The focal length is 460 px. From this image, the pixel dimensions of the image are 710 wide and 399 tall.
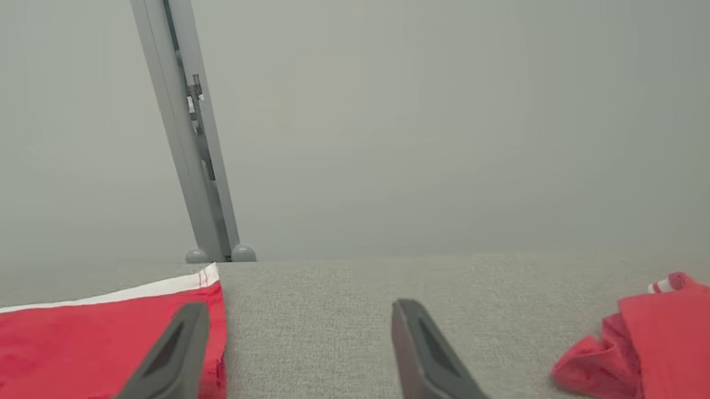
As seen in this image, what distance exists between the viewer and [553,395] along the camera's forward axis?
239 mm

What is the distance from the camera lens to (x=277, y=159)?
654 millimetres

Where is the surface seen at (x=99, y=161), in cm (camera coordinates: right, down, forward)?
(-38.2, -6.0, 65.6)

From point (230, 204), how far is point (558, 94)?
1.494ft

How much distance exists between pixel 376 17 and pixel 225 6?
0.185 m

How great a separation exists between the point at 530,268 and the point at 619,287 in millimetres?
60

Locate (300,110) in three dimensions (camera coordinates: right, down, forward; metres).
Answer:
(-0.074, -0.117, 0.626)

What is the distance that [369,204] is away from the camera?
0.669 m

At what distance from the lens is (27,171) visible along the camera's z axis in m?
0.665

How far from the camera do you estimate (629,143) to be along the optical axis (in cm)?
61.3

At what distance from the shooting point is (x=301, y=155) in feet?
2.125

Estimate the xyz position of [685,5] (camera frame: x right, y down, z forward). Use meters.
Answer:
(0.349, -0.204, 0.555)

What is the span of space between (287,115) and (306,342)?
0.405 m

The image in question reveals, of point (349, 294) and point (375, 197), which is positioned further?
point (375, 197)

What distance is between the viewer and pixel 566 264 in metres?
0.375

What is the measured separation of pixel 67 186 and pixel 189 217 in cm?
19.8

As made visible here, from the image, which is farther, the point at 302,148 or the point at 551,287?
the point at 302,148

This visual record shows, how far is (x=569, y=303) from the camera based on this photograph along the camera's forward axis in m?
0.320

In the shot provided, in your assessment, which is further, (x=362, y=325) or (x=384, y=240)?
(x=384, y=240)

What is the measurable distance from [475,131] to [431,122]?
56mm

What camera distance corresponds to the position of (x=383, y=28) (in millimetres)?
584
